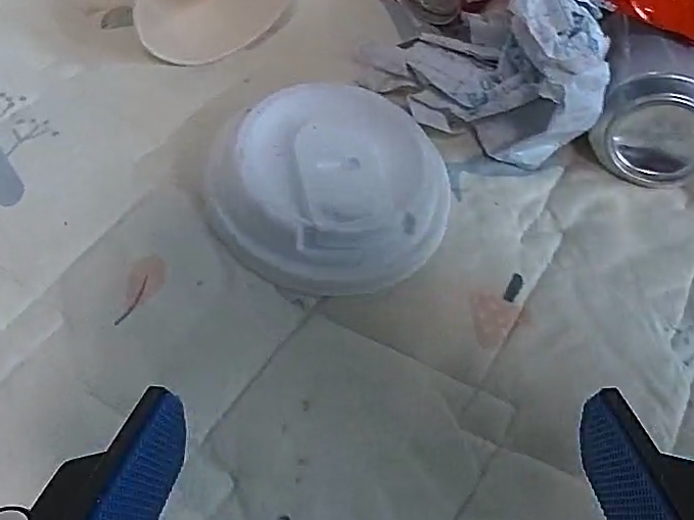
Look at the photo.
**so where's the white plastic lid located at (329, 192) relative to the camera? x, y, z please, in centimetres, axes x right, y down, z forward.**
(-1.9, -1.4, 21.8)

